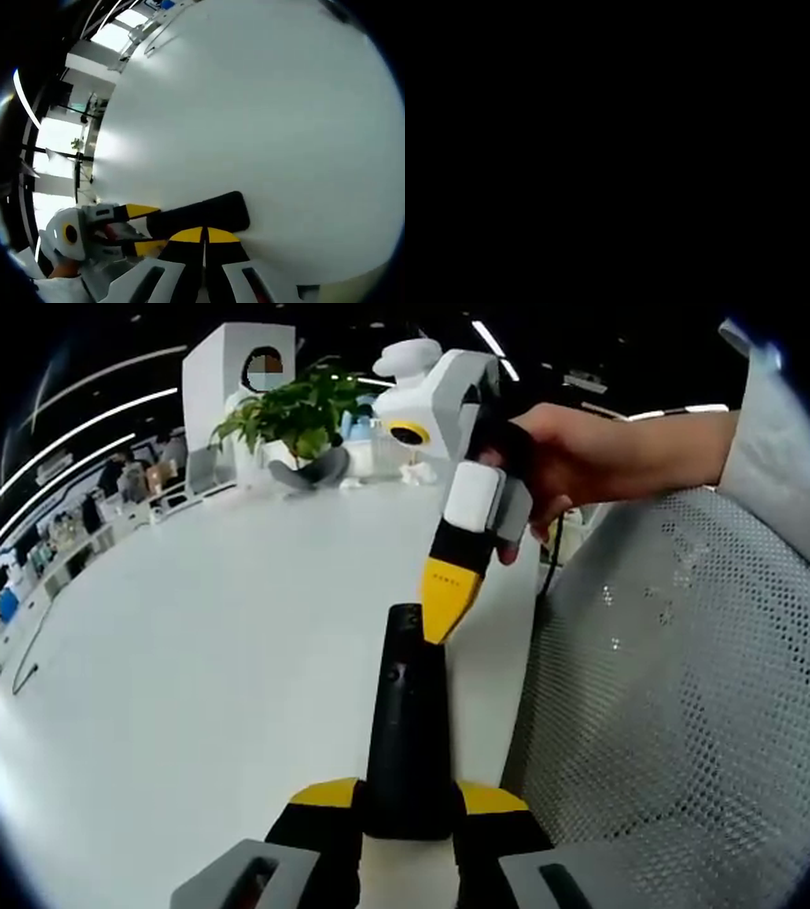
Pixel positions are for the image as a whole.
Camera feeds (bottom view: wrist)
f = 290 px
(1) Would you say the white tabletop at (204, 695) is behind the remote control at (407, 723), depth-wise, from the camera's view?
Solution: yes
(2) Compute the norm of the vector from point (538, 718) to the white tabletop at (204, 695). Answer in a sentence.
Solution: As the crow flies, point (538, 718) to the white tabletop at (204, 695) is 0.222 m.
(3) Is the distance from the camera to point (592, 698) greater than the distance to point (553, 624)?
Solution: no
(4) Need depth of point (331, 706) from the camera. Answer in a sentence.
Solution: The camera sees point (331, 706) at a depth of 0.154 m.
(5) How far is the remote control at (407, 723) to point (346, 629)? Answer in a sentence.
Solution: The estimated distance from point (346, 629) to the remote control at (407, 723) is 0.097 m.
(6) What is the distance between the camera and point (538, 718)? Answer in a sentence.
Solution: In this image, the depth of point (538, 718) is roughly 0.158 m.
(7) Could you estimate how far point (351, 601) is from the camera? Answer in a sentence.
Solution: Point (351, 601) appears at a camera distance of 0.236 m.
